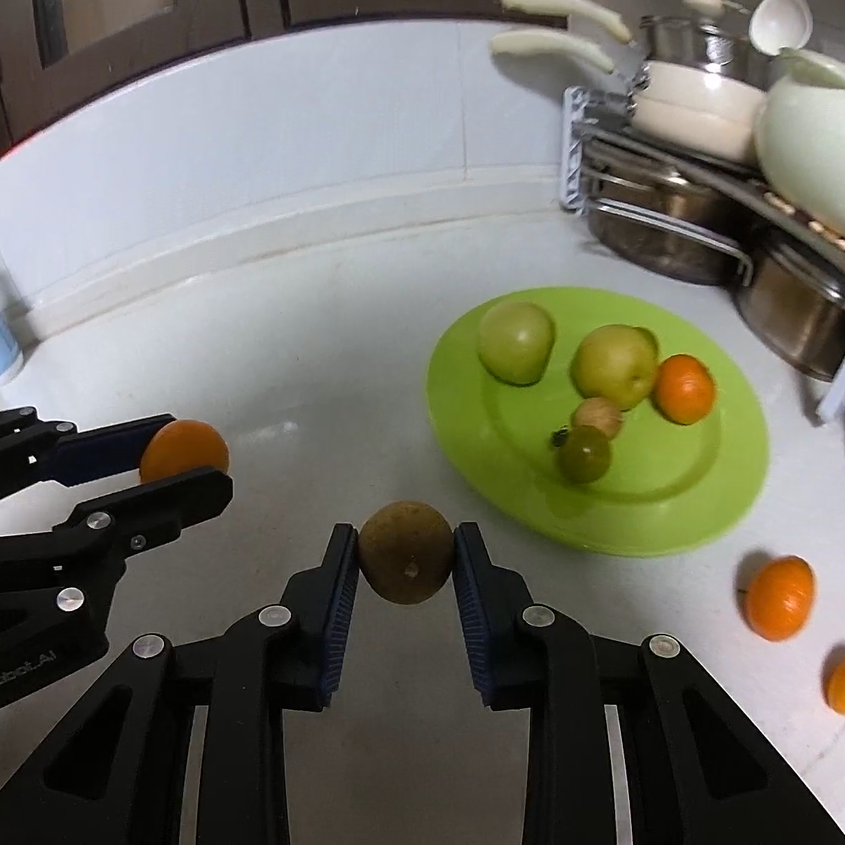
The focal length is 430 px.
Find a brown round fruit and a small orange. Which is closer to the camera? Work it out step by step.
Brown round fruit: at (404, 548), depth ~ 10.4 cm
Small orange: at (184, 445), depth ~ 12.7 cm
Comparison: 10.4 < 12.7
Closer: brown round fruit
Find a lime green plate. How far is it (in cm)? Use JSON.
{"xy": [678, 486], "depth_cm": 19.3}
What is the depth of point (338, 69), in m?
0.324
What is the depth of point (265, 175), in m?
0.389
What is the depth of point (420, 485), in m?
0.221
